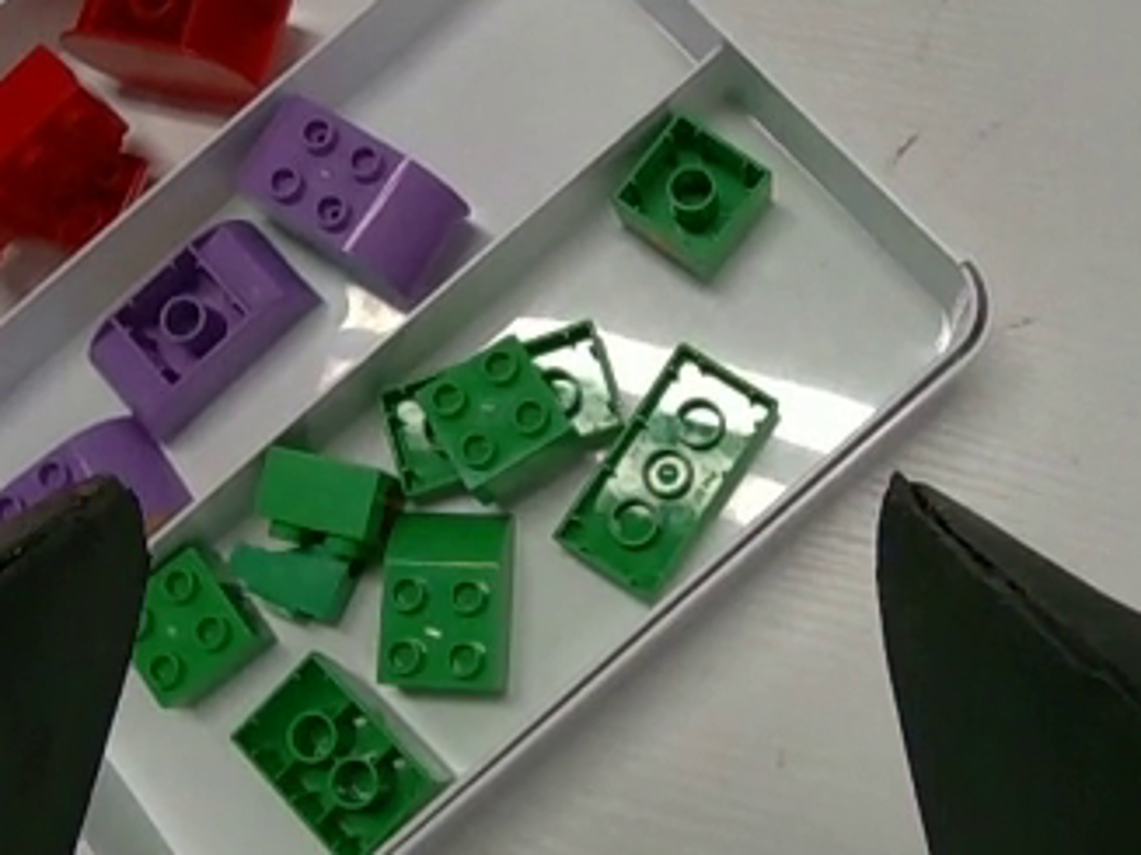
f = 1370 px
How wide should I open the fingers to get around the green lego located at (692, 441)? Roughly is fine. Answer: My estimate is 0.03 m.
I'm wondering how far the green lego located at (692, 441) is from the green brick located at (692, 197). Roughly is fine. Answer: Looks like 0.07 m.
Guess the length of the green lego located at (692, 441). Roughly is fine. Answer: Roughly 0.07 m at its longest.
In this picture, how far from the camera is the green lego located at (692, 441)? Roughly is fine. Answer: Approximately 0.37 m.
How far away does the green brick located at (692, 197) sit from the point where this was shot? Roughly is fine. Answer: It's 0.39 m away.
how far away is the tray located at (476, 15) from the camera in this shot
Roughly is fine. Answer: Around 0.42 m.
